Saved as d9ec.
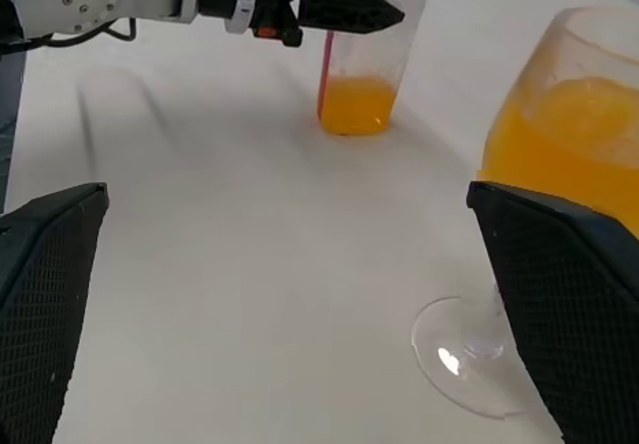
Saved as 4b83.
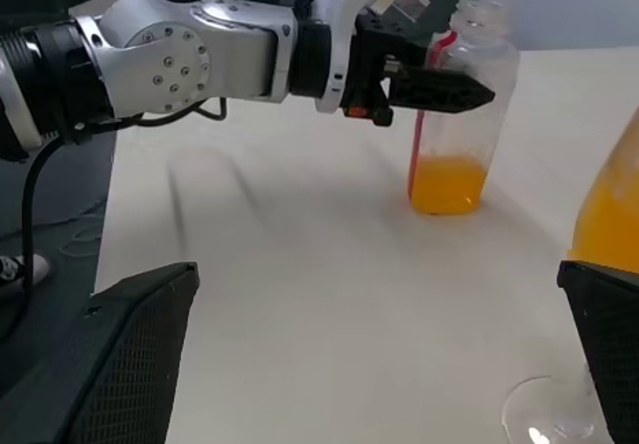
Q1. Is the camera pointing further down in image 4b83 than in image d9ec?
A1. No

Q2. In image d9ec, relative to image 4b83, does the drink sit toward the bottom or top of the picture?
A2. Top

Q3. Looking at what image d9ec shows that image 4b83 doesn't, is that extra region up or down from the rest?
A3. Down

